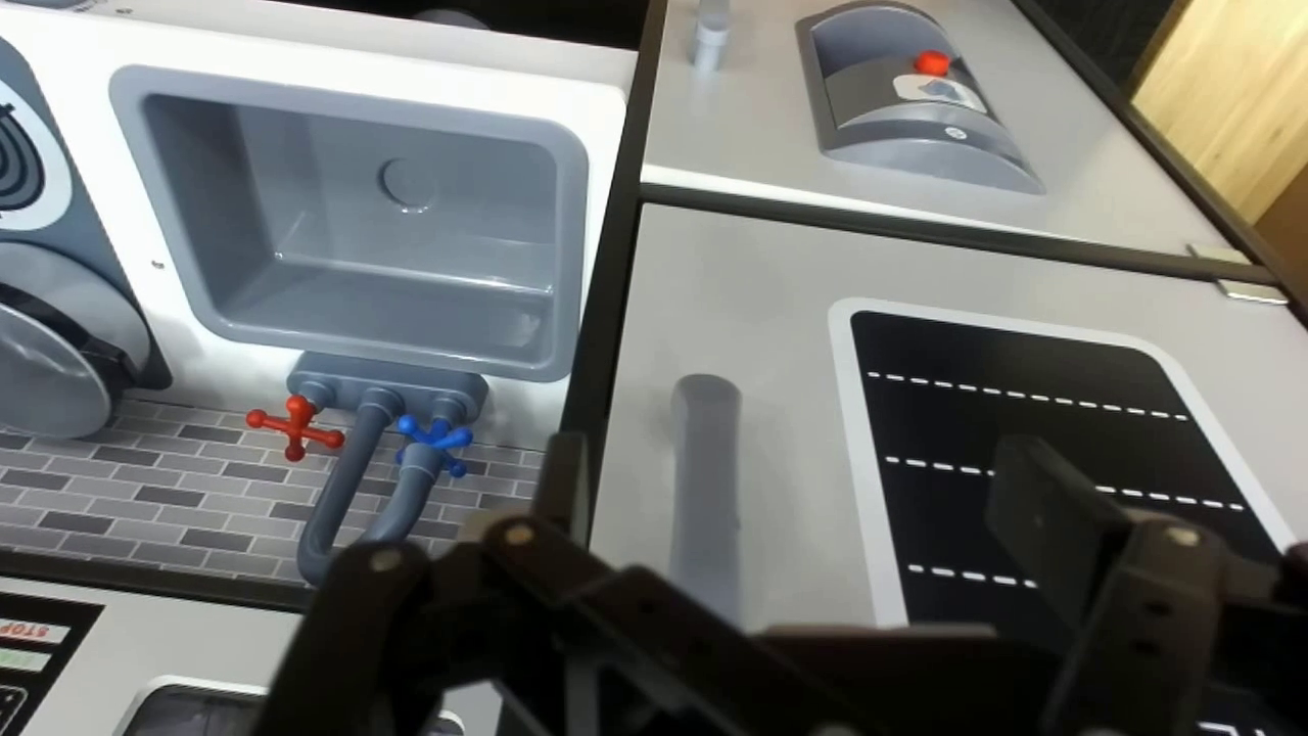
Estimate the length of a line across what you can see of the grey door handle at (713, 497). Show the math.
Real size ≈ 1.5 cm
Opposite edges: (675, 497), (737, 497)
Size in pixels = 737 - 675 = 62 px
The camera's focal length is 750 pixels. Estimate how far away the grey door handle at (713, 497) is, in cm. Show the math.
Depth = focal length × real size / size in pixels = 750 × 1.5 / 62 = 18.1 cm
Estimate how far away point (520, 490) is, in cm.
54.5
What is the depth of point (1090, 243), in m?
0.33
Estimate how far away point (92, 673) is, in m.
0.31
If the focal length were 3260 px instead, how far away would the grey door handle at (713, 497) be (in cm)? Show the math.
Depth = focal length × real size / size in pixels = 3260 × 1.5 / 62 = 78.9 cm
